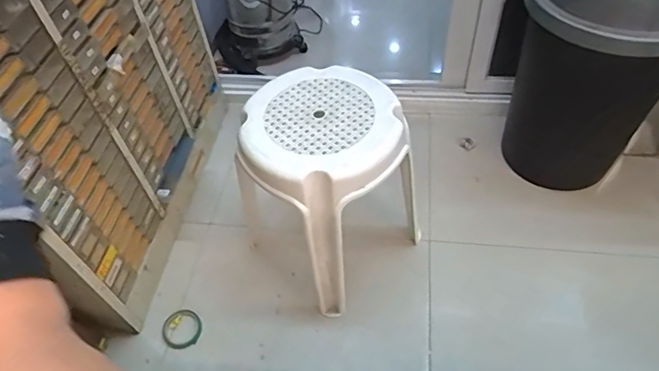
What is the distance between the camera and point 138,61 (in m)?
1.028

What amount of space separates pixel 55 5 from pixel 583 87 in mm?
1130

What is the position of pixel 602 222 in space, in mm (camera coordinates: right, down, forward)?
(708, 95, 1194)

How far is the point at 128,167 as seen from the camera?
3.278ft

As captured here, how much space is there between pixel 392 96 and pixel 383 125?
2.90 inches

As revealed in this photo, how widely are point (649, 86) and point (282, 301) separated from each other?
981mm

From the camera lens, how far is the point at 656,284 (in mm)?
1121

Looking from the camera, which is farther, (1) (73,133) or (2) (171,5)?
(2) (171,5)

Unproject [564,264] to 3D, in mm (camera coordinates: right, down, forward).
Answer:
(592, 198, 1162)

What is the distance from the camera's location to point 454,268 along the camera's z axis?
47.57 inches

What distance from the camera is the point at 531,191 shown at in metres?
1.273

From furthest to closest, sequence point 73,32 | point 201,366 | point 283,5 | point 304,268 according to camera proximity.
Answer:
point 283,5, point 304,268, point 201,366, point 73,32

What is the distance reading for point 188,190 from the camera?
1208 mm

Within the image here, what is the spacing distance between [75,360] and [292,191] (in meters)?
0.558

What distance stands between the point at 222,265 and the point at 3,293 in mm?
950

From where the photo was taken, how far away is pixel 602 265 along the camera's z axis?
1.150 m

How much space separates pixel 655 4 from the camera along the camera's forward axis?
91.3 cm

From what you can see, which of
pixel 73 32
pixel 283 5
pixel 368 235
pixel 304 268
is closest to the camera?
pixel 73 32

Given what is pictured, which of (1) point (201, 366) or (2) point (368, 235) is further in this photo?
(2) point (368, 235)

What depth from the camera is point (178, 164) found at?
3.941 feet

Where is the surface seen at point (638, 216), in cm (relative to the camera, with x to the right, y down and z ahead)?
(81.4, 8.1, 121.4)

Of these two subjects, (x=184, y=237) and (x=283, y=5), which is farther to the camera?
(x=283, y=5)

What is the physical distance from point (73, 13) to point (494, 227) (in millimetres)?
1047
